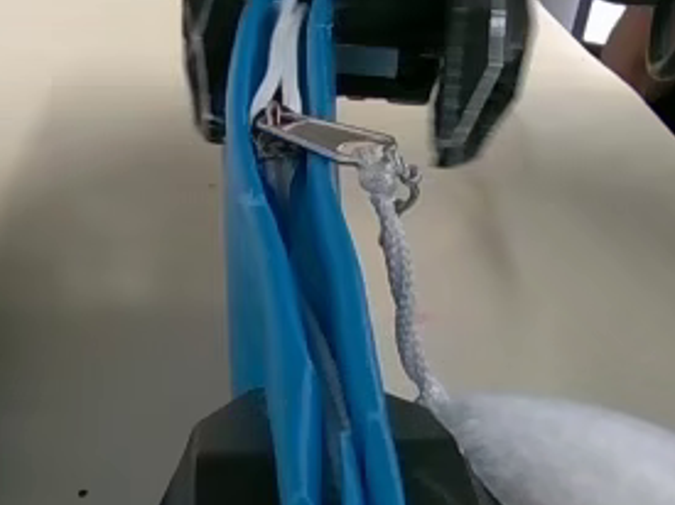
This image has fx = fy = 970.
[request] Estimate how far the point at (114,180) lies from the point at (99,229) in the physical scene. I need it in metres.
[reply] It comes to 0.032 metres.
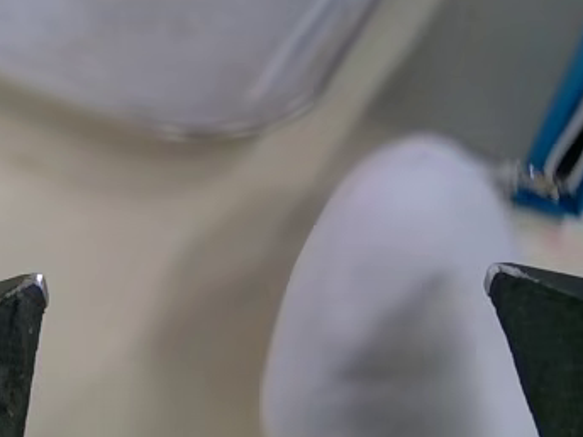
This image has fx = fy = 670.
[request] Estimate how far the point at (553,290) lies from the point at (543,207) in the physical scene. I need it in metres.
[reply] It comes to 0.125 metres.
